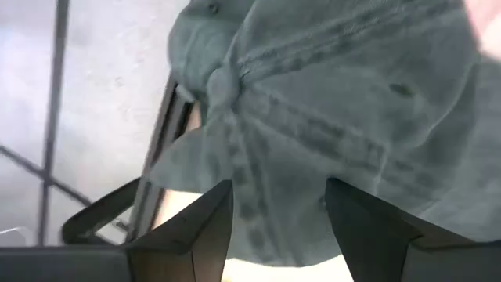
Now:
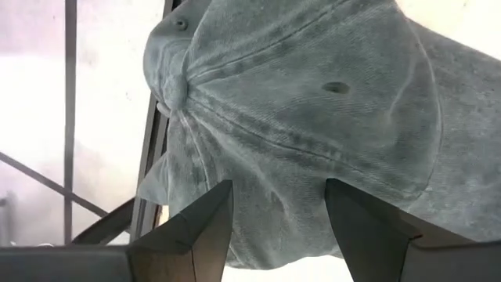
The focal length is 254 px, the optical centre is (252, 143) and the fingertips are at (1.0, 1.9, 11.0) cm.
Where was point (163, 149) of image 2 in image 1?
[176, 135]
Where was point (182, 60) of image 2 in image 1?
[228, 50]
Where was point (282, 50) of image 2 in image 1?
[342, 48]
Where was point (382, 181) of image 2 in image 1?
[414, 181]
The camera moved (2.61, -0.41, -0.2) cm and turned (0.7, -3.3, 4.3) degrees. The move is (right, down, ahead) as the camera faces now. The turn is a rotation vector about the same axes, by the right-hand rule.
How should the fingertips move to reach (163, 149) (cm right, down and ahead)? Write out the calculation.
Same point in image 1: (176, 135)
Lens distortion: small
Without the rotation = (176, 135) rotated by (-0.7, 3.3, -4.3) degrees = (191, 143)
Disparity in x = 191 - 163 = 28 px
Pixels from centre = 191 - 252 = -61 px
Depth = (focal length × move right - pixels from centre × move ahead) / disparity = (254 × 2.61 - (-61) × (-0.2)) / 28 = (662.94 - 12.2) / 28 = 650.74 / 28 = 23.2 cm
Right of the camera = (x - centre x) × depth / focal length = (163 - 252) × 23.2 / 254 = -8.1 cm
Down from the camera = (y - centre y) × depth / focal length = (149 - 143) × 23.2 / 254 = 0.5 cm
From the fingertips = (right, down, depth) - fingertips = (-8.1, 0.5, 23.2) - (1.0, 1.9, 11.0) = (-9.1, -1.4, 12.2) cm
Between the fingers? no
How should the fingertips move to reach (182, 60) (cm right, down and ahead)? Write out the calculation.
Same point in image 1: (228, 50)
Lens distortion: small
Without the rotation = (228, 50) rotated by (-0.7, 3.3, -4.3) degrees = (236, 55)
Disparity in x = 236 - 182 = 54 px
Pixels from centre = 236 - 252 = -16 px
Depth = (focal length × move right - pixels from centre × move ahead) / disparity = (254 × 2.61 - (-16) × (-0.2)) / 54 = (662.94 - 3.2) / 54 = 659.74 / 54 = 12.2 cm
Right of the camera = (x - centre x) × depth / focal length = (182 - 252) × 12.2 / 254 = -3.4 cm
Down from the camera = (y - centre y) × depth / focal length = (60 - 143) × 12.2 / 254 = -4.0 cm
From the fingertips = (right, down, depth) - fingertips = (-3.4, -4.0, 12.2) - (1.0, 1.9, 11.0) = (-4.4, -5.9, 1.2) cm
Between the fingers? no
